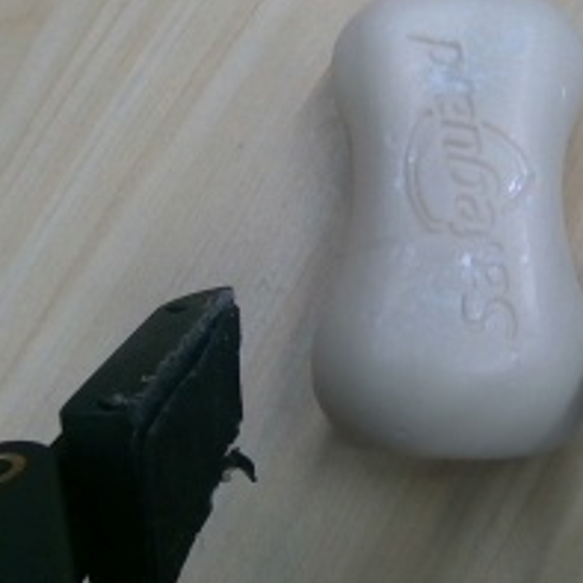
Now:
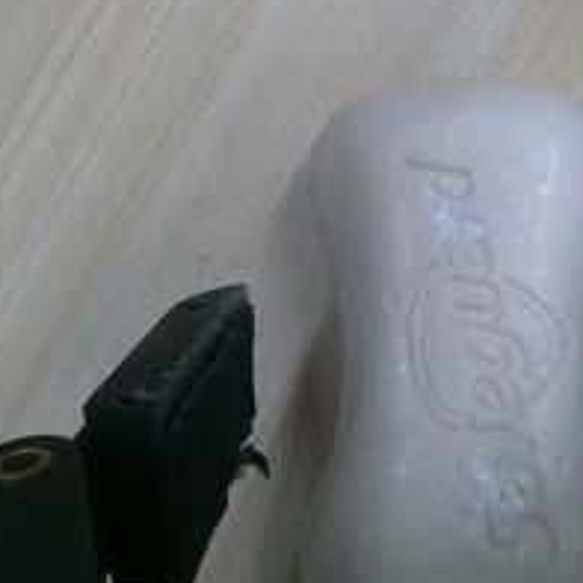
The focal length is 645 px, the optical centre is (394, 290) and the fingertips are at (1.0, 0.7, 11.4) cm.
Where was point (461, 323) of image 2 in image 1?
[448, 155]
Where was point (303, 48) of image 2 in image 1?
out of view
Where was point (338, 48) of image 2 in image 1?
out of view
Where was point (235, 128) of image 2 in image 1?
[271, 42]
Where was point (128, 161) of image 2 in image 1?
[182, 67]
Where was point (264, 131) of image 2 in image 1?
[296, 46]
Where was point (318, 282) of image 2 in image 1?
[335, 164]
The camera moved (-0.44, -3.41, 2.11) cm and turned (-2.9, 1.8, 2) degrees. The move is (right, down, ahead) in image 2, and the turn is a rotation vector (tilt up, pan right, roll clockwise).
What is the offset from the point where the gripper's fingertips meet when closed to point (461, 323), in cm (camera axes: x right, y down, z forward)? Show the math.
Same point in image 1: (448, 155)
Lens distortion: small
With the camera's turn undone = (448, 155) rotated by (2.9, -1.8, -2) degrees = (423, 119)
Disparity in y = 119 - 323 = -204 px
Pixels from centre = 119 - 290 = -171 px
Depth = (focal length * move down - pixels from centre * move ahead) / disparity = (645 * (-3.41) - (-171) * 2.11) / (-204) = (-2199.45 - (-360.81)) / (-204) = -1838.64 / (-204) = 9.0 cm
Right of the camera = (x - centre x) * depth / focal length = (461 - 394) * 9.0 / 645 = 0.9 cm
Down from the camera = (y - centre y) * depth / focal length = (323 - 290) * 9.0 / 645 = 0.5 cm
From the fingertips = (right, down, depth) - fingertips = (0.9, 0.5, 9.0) - (1.0, 0.7, 11.4) = (-0.1, -0.2, -2.4) cm
Between the fingers? yes
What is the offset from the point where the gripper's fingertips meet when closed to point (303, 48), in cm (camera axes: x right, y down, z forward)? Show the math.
Same point in image 1: out of view, so can't triangulate
Estimated depth ~ 13.4 cm
Right of the camera = (x - centre x) * depth / focal length = (303 - 394) * 13.4 / 645 = -1.9 cm
Down from the camera = (y - centre y) * depth / focal length = (48 - 290) * 13.4 / 645 = -5.0 cm
From the fingertips = (right, down, depth) - fingertips = (-1.9, -5.0, 13.4) - (1.0, 0.7, 11.4) = (-2.9, -5.7, 2.0) cm
Between the fingers? no
